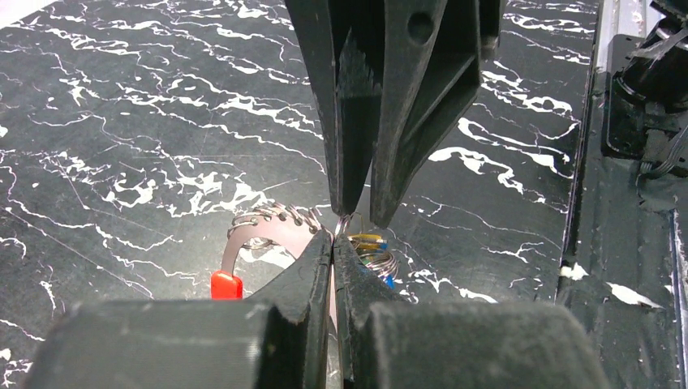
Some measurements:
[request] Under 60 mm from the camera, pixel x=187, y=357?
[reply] Yes.
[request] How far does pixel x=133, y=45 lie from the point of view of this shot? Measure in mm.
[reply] Approximately 428 mm.
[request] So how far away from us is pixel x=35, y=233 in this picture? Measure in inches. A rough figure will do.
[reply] Approximately 11 in.
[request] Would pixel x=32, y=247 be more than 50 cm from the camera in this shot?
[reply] No.
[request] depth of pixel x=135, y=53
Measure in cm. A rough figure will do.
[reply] Approximately 42 cm.
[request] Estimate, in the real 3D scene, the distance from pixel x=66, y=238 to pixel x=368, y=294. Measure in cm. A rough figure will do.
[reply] Approximately 29 cm.
